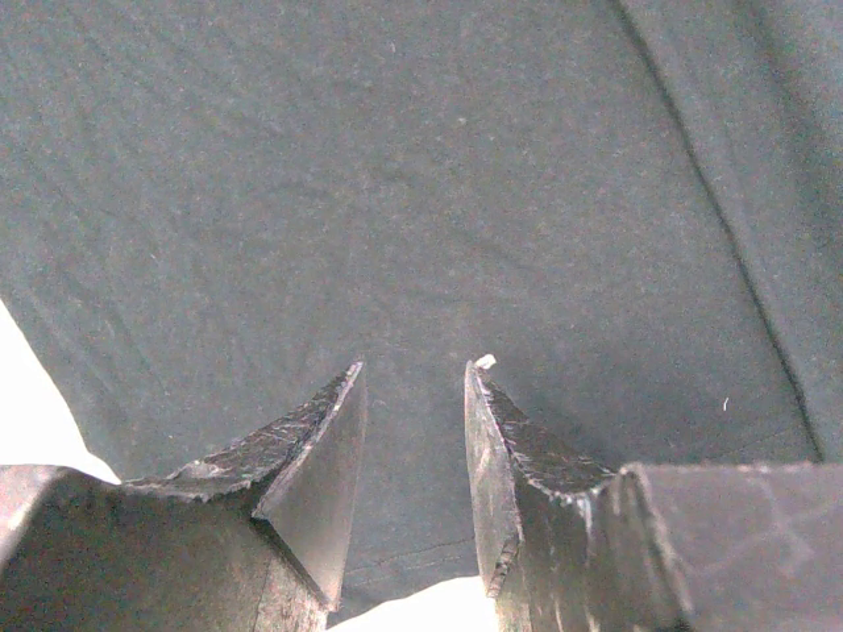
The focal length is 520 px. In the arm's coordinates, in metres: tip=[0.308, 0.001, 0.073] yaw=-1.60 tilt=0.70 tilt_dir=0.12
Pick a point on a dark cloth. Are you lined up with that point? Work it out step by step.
Dark cloth: at (258, 194)
Spot straight below the gripper: (441, 330)
Error right in the picture ≈ -0.075 m
Error up in the picture ≈ 0.055 m
Picture right, in the arm's axes = (cos(yaw), sin(yaw)) = (cos(-1.60), sin(-1.60)) = (-0.029, -1.000)
Picture up, in the arm's axes = (-sin(yaw), cos(yaw)) = (1.000, -0.029)
Move = error right × picture right + error up × picture up = -0.075 × (-0.029, -1.000) + 0.055 × (1.000, -0.029) = (0.057, 0.073) m
Target = tip + move = (0.308, 0.001) + (0.057, 0.073) = (0.365, 0.074) m
Length of the move = √(0.057² + 0.073²) = 0.093 m
Lined up (within 0.02 m)? 0.093 ≥ 0.02, so no
